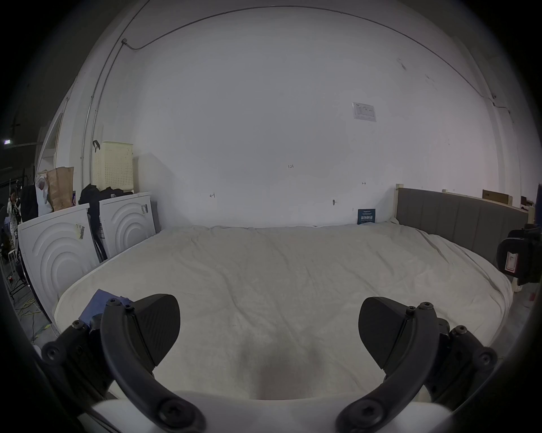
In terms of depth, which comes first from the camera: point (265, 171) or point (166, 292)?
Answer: Pretty sure it's point (166, 292).
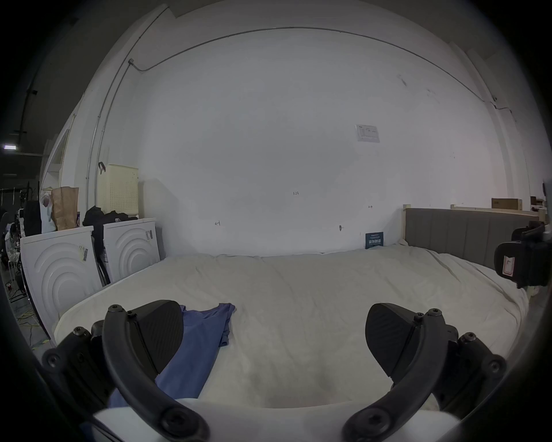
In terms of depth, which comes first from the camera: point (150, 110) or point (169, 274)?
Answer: Pretty sure it's point (169, 274).
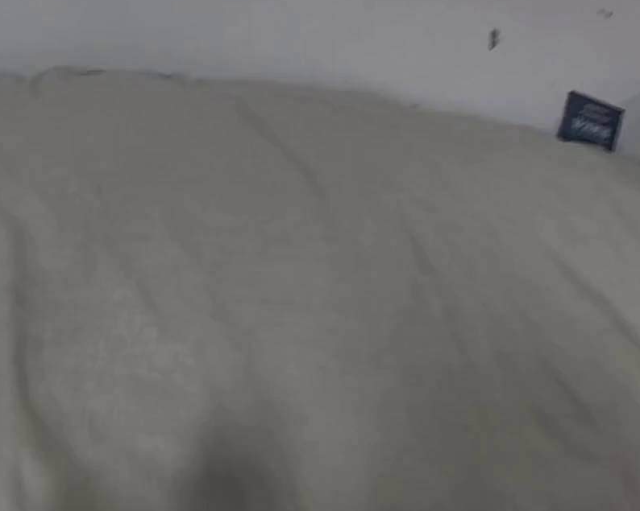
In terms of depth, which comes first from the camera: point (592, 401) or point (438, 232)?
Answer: Pretty sure it's point (592, 401).
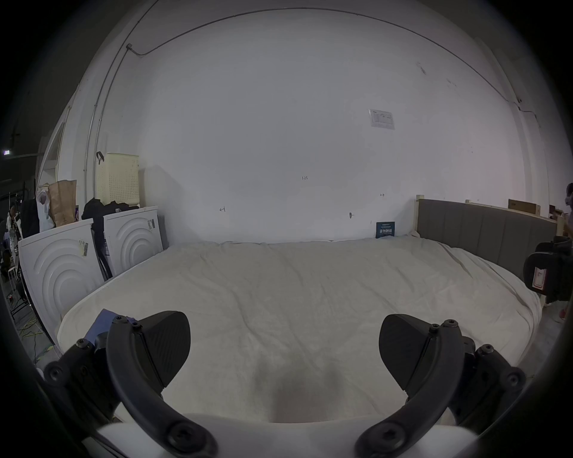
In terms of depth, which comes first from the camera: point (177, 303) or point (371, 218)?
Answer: Pretty sure it's point (177, 303).
